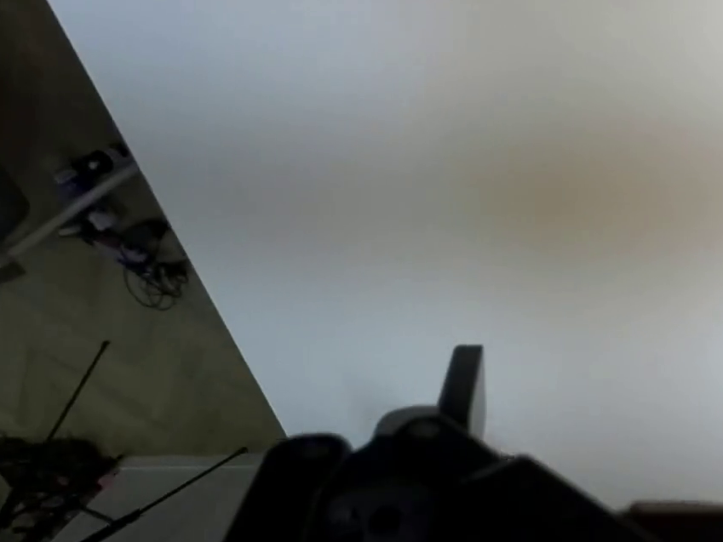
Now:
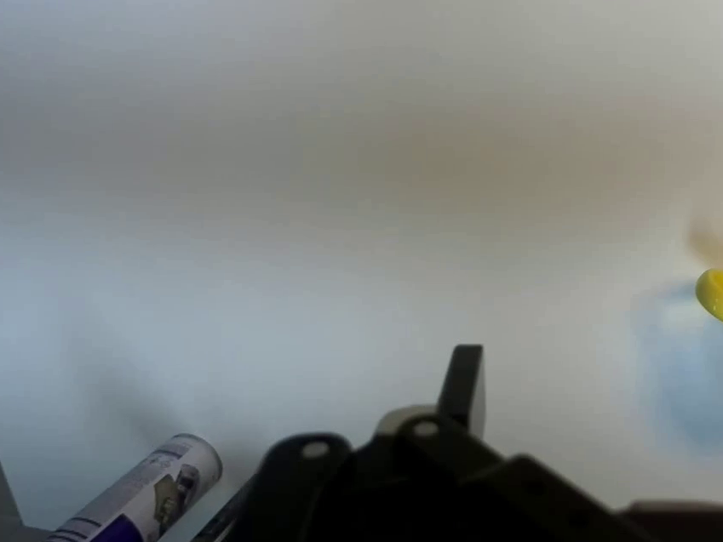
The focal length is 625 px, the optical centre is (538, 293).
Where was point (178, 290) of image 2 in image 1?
[430, 347]
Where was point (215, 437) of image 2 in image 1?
hidden
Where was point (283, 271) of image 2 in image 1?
[500, 323]
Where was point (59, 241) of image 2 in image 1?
[347, 330]
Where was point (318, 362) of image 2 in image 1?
[532, 375]
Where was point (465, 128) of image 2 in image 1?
[613, 215]
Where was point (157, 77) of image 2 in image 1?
[403, 222]
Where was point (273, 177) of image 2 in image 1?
[487, 267]
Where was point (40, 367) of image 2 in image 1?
[341, 410]
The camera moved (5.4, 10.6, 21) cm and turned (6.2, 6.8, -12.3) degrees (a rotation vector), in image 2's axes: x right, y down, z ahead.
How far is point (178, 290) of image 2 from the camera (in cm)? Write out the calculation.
In image 1: (430, 347)
Lens distortion: small
Without the rotation = (430, 347) rotated by (-6.2, -6.8, 12.3) degrees = (333, 385)
Shift in x = 333 - 178 = 155 px
Pixels from centre = 333 - 538 = -205 px
Depth = (focal length * move right - pixels from centre * move ahead) / shift = (625 * 5.4 - (-205) * 21) / 155 = (3375 - (-4305)) / 155 = 7680 / 155 = 49.5 cm
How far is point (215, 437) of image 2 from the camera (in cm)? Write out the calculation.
In image 1: hidden, so can't triangulate
Estimated depth ≈ 56.0 cm
